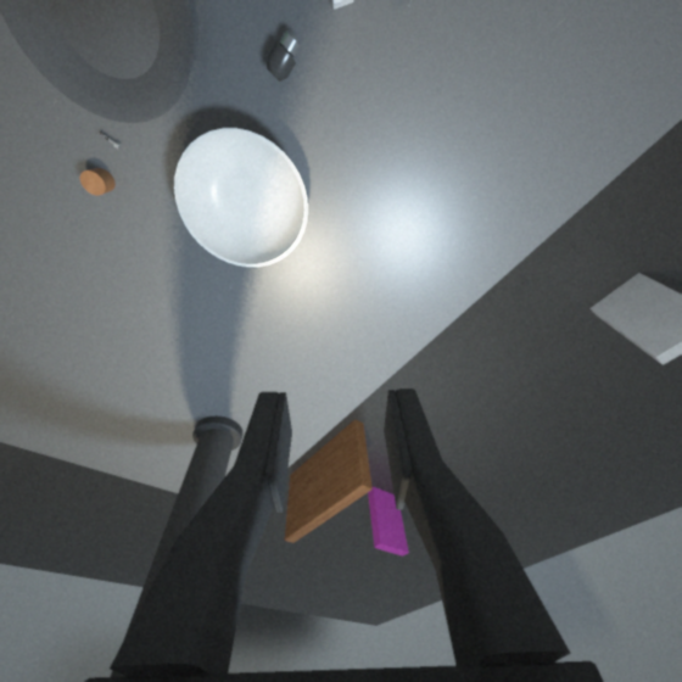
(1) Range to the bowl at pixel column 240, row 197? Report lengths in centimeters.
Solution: 37.0 centimetres
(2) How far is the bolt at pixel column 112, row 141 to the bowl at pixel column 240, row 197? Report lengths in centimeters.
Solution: 13.4 centimetres
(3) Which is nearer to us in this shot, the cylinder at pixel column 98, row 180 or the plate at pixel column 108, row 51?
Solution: the plate
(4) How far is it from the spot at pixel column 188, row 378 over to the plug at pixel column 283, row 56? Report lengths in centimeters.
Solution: 45.4 centimetres
